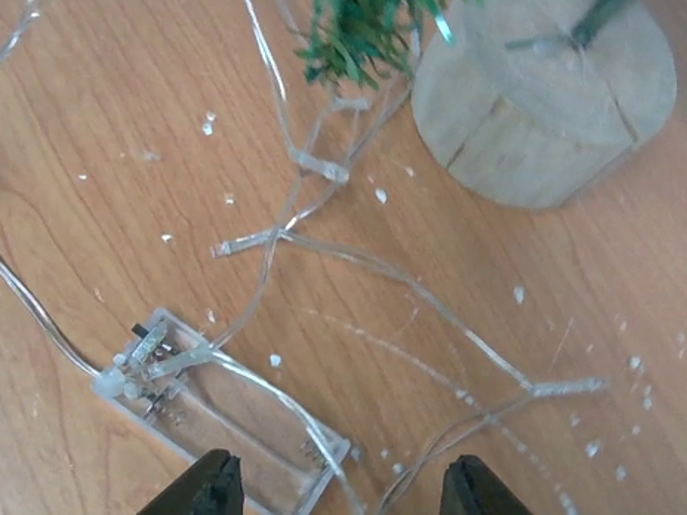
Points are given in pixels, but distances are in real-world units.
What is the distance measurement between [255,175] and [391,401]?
0.099m

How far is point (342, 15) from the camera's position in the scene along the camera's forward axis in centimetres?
11.6

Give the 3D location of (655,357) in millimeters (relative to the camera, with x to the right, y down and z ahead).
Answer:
(129, 41, 236)

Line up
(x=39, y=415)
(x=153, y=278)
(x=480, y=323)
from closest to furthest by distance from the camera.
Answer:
(x=39, y=415), (x=153, y=278), (x=480, y=323)

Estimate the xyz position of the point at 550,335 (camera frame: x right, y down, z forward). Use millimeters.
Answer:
(82, 31, 229)

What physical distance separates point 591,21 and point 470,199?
78mm

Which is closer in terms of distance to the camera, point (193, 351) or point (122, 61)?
point (193, 351)

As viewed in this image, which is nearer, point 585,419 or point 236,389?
point 236,389

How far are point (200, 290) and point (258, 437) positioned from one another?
54 millimetres

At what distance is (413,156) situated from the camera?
24.6cm

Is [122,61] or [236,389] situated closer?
[236,389]

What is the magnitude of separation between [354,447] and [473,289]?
0.078m

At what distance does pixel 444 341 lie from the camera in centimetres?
21.7

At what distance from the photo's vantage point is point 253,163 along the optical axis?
0.226m

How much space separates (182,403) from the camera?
0.185m

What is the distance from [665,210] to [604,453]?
0.397 ft

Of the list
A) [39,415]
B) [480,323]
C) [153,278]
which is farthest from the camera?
[480,323]

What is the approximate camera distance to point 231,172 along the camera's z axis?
0.222m

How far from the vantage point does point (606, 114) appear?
21.2cm

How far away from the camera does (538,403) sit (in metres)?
0.216

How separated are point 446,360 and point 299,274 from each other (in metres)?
0.063

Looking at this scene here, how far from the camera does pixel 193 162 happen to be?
22.0 cm

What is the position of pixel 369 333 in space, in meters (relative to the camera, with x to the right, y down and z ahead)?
(0.009, 0.028, 0.211)
